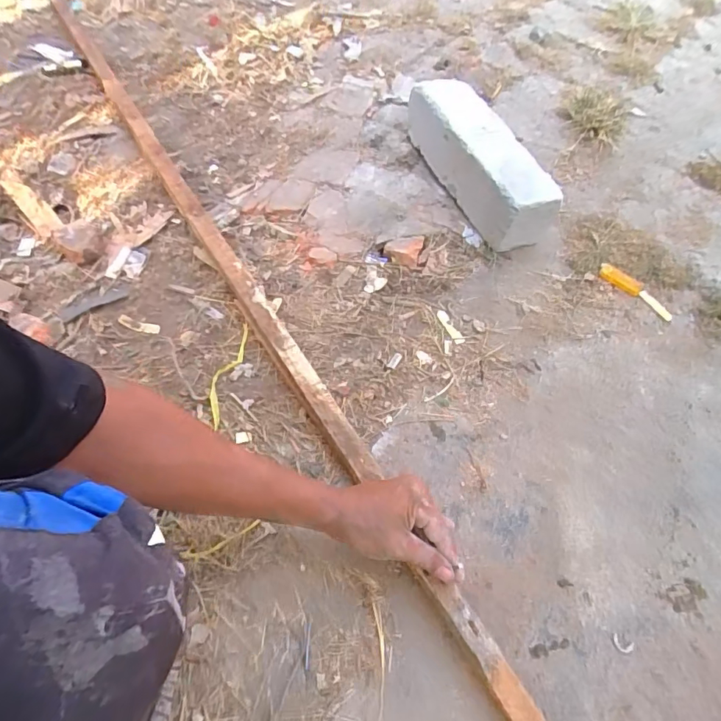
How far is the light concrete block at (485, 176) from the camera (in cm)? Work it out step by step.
Opposite edges: (413, 87), (540, 241)
True size ≈ 32.6 cm
Size in pixels = sqrt((540 - 413)^2 + (241 - 87)^2) = 200 px
Focal length ≈ 480 px
Depth = focal length * true size / size in pixels = 480 * 32.6 / 200 = 78.2 cm
